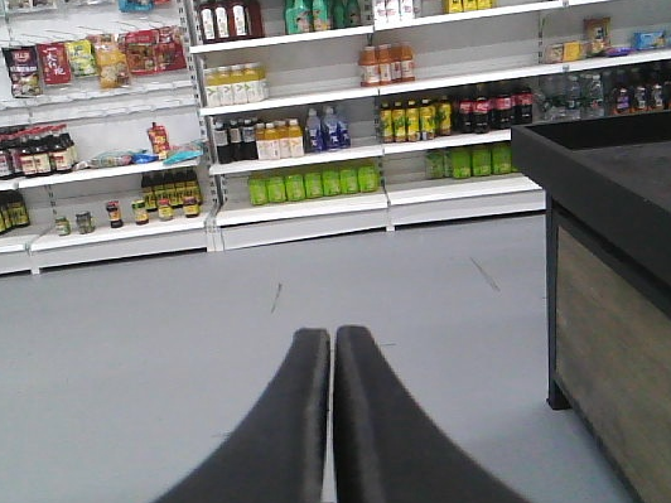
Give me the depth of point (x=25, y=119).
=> Approx. 3.25 metres
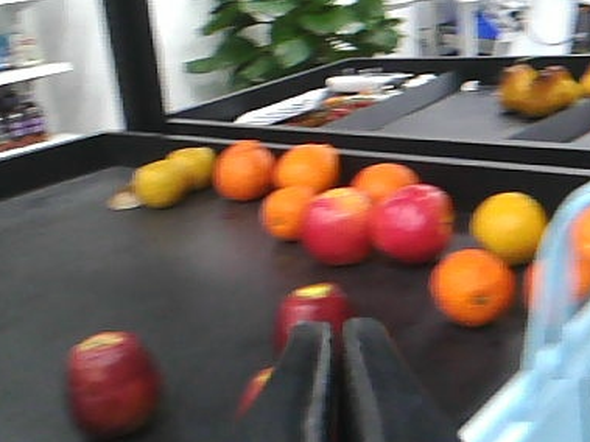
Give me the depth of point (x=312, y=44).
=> Approx. 2.80 metres
